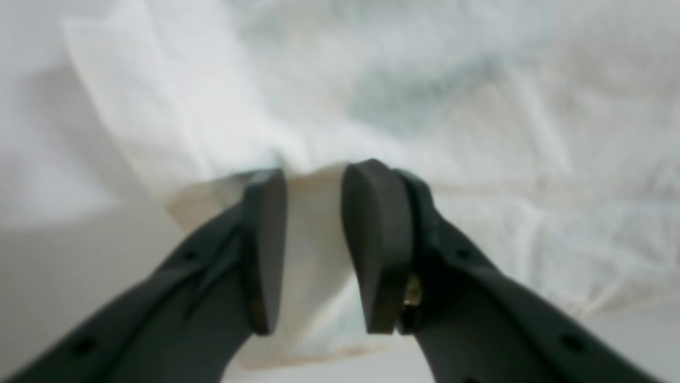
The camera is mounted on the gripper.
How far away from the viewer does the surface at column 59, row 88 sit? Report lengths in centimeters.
14.7
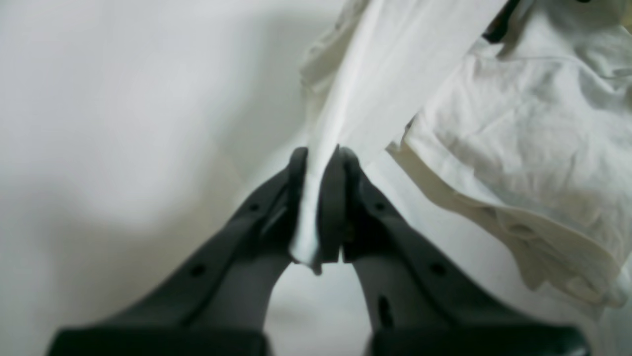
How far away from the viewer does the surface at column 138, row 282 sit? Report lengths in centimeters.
19.0
